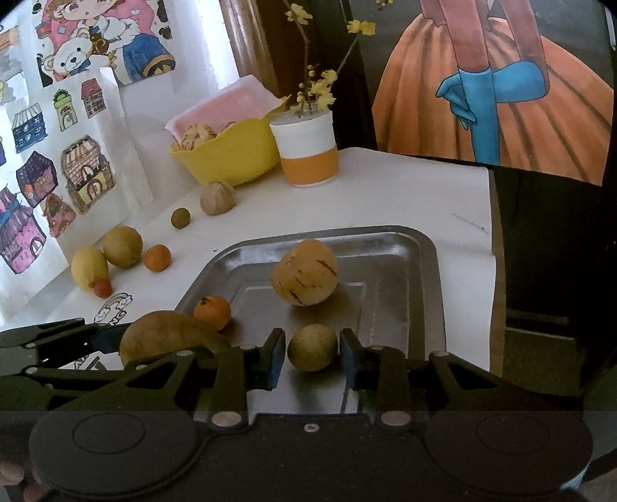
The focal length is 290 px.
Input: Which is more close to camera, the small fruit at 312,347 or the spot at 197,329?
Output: small fruit at 312,347
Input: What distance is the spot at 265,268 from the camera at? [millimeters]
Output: 257
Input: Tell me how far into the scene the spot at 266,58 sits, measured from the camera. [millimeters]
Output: 410
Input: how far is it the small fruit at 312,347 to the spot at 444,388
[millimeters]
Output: 79
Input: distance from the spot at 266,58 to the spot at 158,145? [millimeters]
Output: 244
